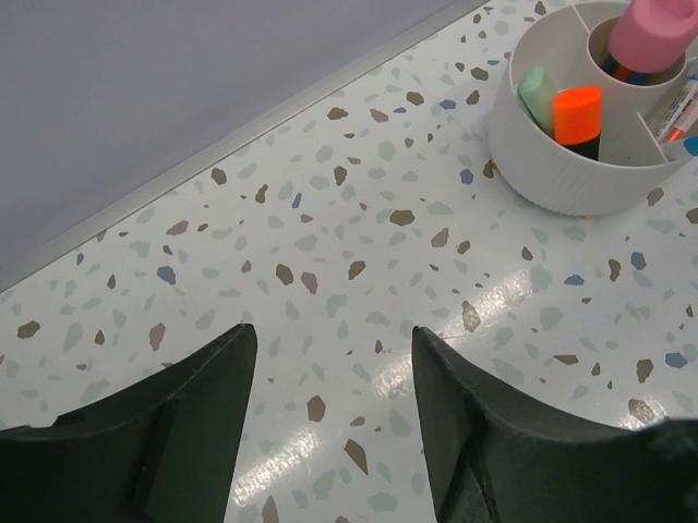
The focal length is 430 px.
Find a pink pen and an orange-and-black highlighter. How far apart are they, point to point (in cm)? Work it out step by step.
Pink pen: at (656, 32), depth ~ 24.1 cm
Orange-and-black highlighter: at (575, 106), depth ~ 25.2 cm
Difference across the image ~ 5.6 cm
Depth difference = 25.2 - 24.1 = 1.1 cm
Total distance = sqrt(difference across the image**2 + depth difference**2) = sqrt(5.6**2 + 1.1**2) = 5.7 cm
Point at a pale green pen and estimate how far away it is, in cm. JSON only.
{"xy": [537, 92], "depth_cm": 26.6}
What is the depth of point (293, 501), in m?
0.30
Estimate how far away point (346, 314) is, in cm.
34.6
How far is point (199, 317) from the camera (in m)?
0.35
